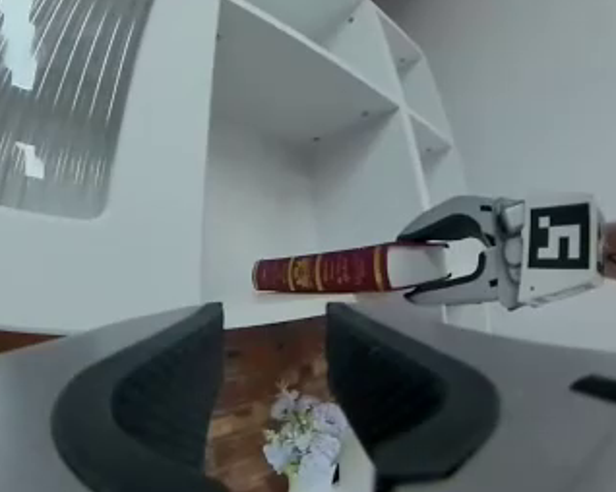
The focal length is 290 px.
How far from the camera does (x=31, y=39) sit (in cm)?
10.3

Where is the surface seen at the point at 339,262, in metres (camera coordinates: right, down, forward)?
(0.033, 0.017, 0.312)

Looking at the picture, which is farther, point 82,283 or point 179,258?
point 179,258

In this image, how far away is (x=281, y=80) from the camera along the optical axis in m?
0.388

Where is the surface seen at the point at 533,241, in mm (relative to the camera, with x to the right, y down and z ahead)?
(208, 7, 246)

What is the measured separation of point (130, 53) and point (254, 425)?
63.4 centimetres

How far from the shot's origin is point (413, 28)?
42.35 inches

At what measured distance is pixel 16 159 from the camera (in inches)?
4.20

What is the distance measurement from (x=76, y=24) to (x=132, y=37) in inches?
1.65

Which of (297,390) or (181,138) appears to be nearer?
(181,138)

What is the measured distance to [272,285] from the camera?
1.261 ft

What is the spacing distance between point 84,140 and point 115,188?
0.036 meters

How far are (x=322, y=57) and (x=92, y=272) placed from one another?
1.216ft

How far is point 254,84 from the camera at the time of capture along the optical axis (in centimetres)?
39.0

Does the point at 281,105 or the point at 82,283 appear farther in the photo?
the point at 281,105

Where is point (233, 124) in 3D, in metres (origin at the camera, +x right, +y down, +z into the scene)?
(-0.141, -0.226, 0.507)

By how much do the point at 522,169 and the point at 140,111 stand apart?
1.094m

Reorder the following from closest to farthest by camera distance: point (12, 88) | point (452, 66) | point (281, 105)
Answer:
point (12, 88) → point (281, 105) → point (452, 66)

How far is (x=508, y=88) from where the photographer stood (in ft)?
2.786

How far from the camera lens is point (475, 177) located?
0.971m

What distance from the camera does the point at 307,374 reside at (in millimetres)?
664

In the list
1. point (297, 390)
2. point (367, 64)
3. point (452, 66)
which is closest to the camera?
point (367, 64)

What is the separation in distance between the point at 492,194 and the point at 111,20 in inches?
43.80
